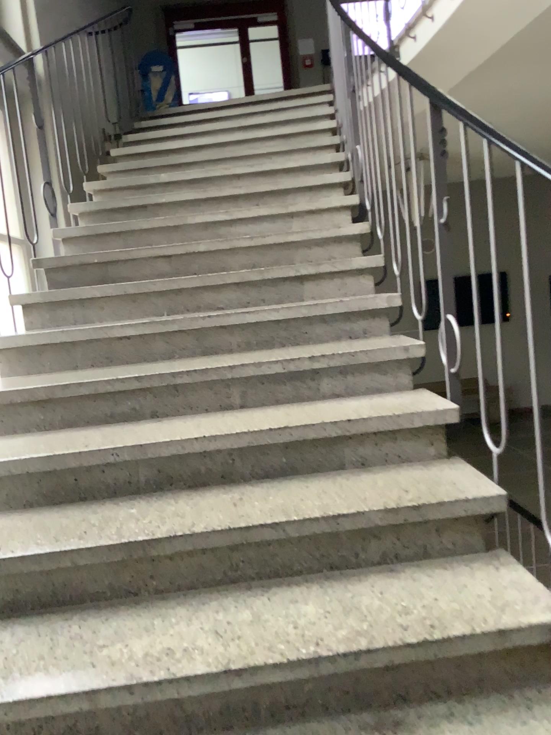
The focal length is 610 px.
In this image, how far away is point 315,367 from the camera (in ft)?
6.77

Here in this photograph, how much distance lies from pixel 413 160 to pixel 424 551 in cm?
128

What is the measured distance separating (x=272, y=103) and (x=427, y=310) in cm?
346

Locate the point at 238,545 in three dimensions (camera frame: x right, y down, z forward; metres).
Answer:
(-0.09, 0.45, 1.47)

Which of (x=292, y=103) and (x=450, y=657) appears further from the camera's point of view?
(x=292, y=103)

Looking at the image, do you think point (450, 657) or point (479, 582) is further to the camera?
point (479, 582)

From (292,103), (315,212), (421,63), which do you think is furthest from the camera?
(292,103)

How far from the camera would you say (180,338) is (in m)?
2.36

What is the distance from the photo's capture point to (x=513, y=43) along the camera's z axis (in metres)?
3.54

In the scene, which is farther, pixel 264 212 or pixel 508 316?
pixel 264 212

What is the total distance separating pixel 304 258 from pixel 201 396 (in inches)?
40.1

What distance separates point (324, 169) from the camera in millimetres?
3607

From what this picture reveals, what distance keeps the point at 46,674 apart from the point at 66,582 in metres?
0.28

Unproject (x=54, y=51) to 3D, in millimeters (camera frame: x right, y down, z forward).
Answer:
(-1235, -1729, 3410)

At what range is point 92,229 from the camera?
315cm

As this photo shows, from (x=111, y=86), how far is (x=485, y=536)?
4.16m

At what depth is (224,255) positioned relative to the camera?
2.88 meters

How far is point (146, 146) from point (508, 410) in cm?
368

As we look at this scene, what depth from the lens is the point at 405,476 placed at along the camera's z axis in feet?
5.51

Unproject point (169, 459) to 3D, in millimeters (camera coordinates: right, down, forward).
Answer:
(-304, 289, 1756)

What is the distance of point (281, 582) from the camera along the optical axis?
1.48 metres

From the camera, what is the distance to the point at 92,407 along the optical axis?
2049mm

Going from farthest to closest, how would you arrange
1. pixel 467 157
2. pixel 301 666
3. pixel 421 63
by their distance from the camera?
pixel 421 63
pixel 467 157
pixel 301 666
